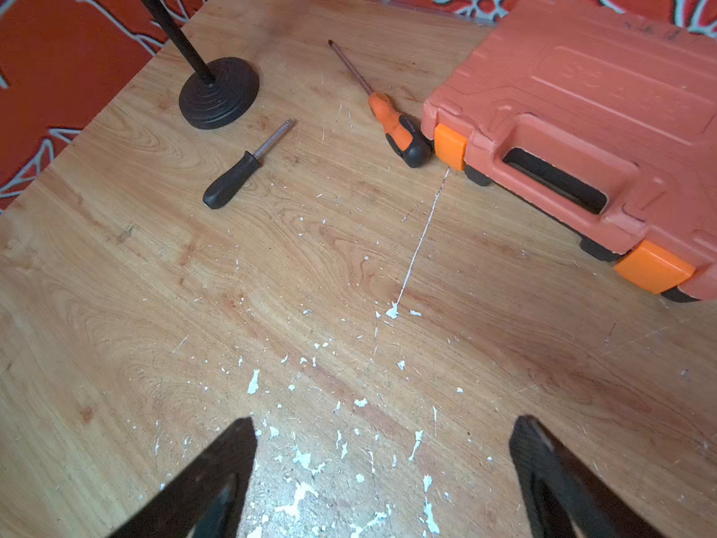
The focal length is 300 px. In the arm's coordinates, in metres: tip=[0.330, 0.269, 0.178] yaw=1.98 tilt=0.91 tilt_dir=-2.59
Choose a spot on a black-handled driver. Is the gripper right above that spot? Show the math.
Black-handled driver: pixel (231, 179)
Going straight down, the gripper lands at: (422, 421)
Offset right in the picture ≈ -0.214 m
Offset up in the picture ≈ 0.236 m
Picture right, in the arm's axes = (cos(yaw), sin(yaw)) = (cos(1.98), sin(1.98)) = (-0.398, 0.917)
Picture up, in the arm's axes = (-sin(yaw), cos(yaw)) = (-0.917, -0.398)
Move = offset right · picture right + offset up · picture up = -0.214 · (-0.398, 0.917) + 0.236 · (-0.917, -0.398) = (-0.131, -0.290) m
Target = tip + move = (0.330, 0.269) + (-0.131, -0.290) = (0.199, -0.021) m
Length of the move = √((-0.131)² + (-0.290)²) = 0.318 m
Lined up (within 0.02 m)? 0.318 ≥ 0.02, so no
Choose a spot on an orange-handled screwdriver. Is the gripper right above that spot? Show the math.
Orange-handled screwdriver: pixel (399, 131)
Going straight down, the gripper lands at: (422, 421)
Offset right in the picture ≈ -0.011 m
Offset up in the picture ≈ 0.251 m
Picture right, in the arm's axes = (cos(yaw), sin(yaw)) = (cos(1.98), sin(1.98)) = (-0.398, 0.917)
Picture up, in the arm's axes = (-sin(yaw), cos(yaw)) = (-0.917, -0.398)
Move = offset right · picture right + offset up · picture up = -0.011 · (-0.398, 0.917) + 0.251 · (-0.917, -0.398) = (-0.226, -0.110) m
Target = tip + move = (0.330, 0.269) + (-0.226, -0.110) = (0.104, 0.159) m
Length of the move = √((-0.226)² + (-0.110)²) = 0.251 m
Lined up (within 0.02 m)? 0.251 ≥ 0.02, so no
